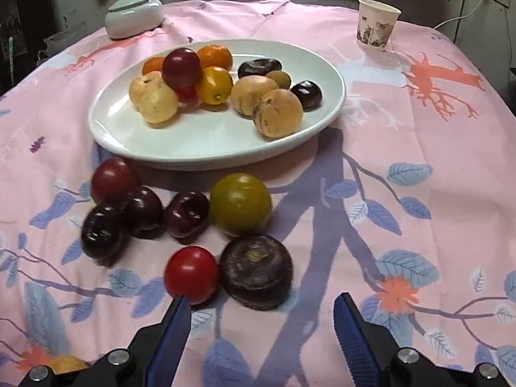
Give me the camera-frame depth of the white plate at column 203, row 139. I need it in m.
0.242 metres

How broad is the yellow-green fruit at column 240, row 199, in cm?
3.7 centimetres

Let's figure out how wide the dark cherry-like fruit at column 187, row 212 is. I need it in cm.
2.8 centimetres

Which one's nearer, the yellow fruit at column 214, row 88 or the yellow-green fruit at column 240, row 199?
the yellow-green fruit

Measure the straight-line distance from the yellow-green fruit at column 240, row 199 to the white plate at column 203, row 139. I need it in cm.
10.4 centimetres

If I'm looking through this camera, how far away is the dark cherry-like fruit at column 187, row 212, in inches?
6.9 inches

